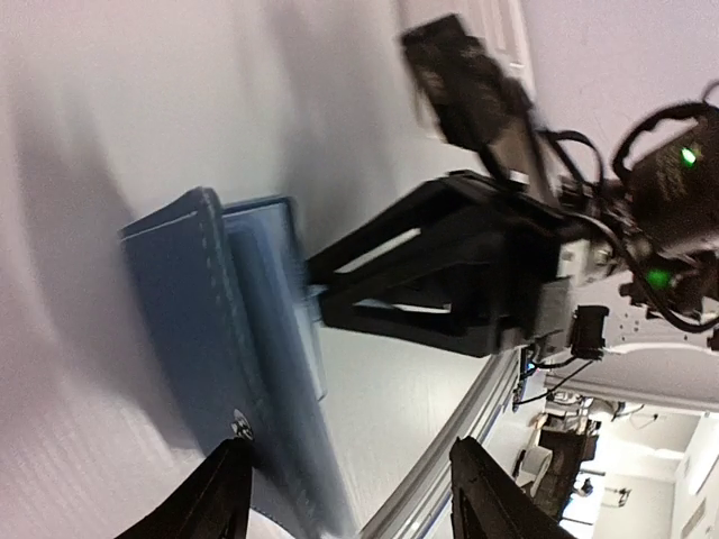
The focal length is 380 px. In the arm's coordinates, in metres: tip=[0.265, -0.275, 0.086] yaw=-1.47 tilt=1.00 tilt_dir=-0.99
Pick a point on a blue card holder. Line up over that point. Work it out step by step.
Blue card holder: pixel (218, 272)
Where the gripper would land: (311, 447)
Offset right in the image ~ -0.021 m
Offset up in the image ~ 0.051 m
Image right, in the arm's axes = (cos(yaw), sin(yaw)) = (cos(-1.47), sin(-1.47)) = (0.101, -0.995)
Image up, in the arm's axes = (-sin(yaw), cos(yaw)) = (0.995, 0.101)
Move = offset right * image right + offset up * image up = -0.021 * (0.101, -0.995) + 0.051 * (0.995, 0.101) = (0.049, 0.026) m
Target = tip + move = (0.265, -0.275) + (0.049, 0.026) = (0.314, -0.249) m
Distance to move = sqrt(0.049**2 + 0.026**2) = 0.055 m
Lined up already (within 0.02 m)? 0.055 >= 0.02, so no
